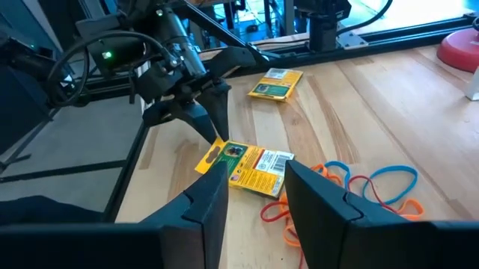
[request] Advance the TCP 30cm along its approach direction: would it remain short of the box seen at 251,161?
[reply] No.
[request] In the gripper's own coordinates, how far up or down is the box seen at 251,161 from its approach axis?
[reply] Down by 9.2cm.
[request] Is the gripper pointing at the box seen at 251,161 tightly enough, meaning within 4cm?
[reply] No.
